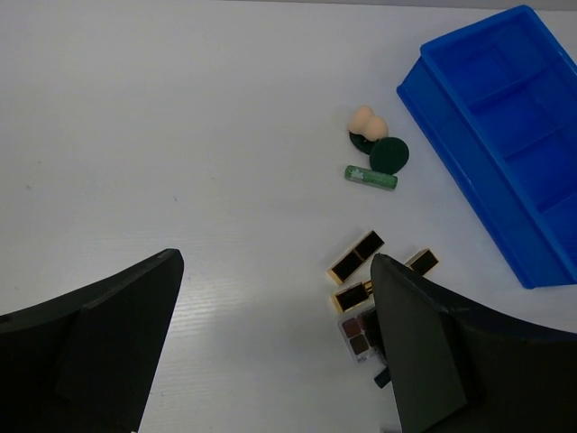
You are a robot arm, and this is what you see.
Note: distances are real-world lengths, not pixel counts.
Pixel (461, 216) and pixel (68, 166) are 50.9 cm apart.
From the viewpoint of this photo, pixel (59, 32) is 46.9 cm away.
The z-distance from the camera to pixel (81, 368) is 7.9 cm.
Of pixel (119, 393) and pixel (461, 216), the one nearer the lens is pixel (119, 393).
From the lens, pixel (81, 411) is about 8.0 cm away.
